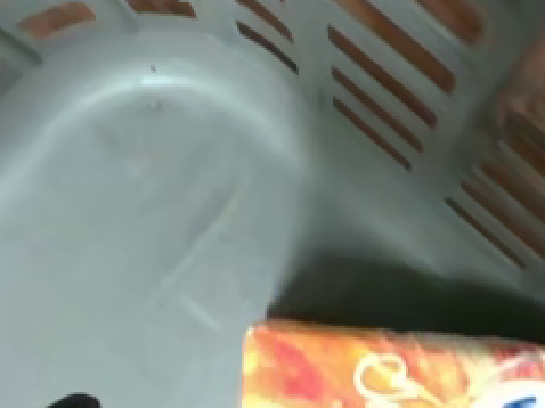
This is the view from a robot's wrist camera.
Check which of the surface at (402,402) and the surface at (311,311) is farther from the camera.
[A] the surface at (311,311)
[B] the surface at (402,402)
[A]
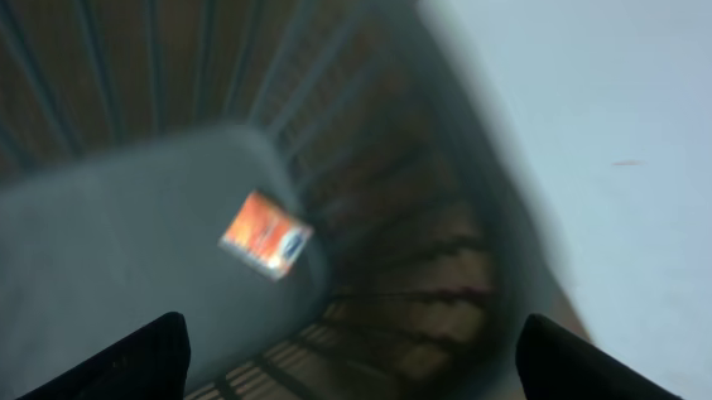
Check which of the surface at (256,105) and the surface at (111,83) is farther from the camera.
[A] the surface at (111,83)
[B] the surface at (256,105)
[B]
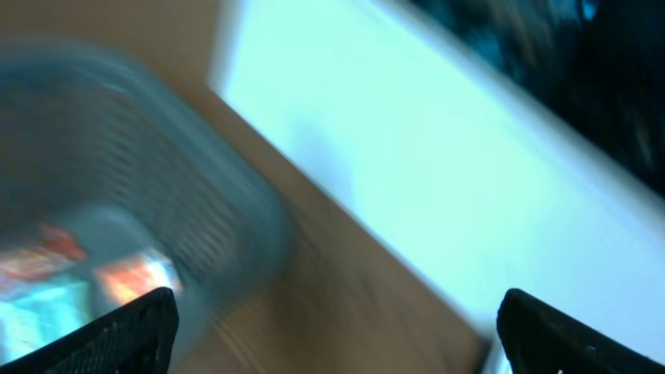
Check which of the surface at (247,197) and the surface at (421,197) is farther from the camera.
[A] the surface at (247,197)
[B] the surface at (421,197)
[B]
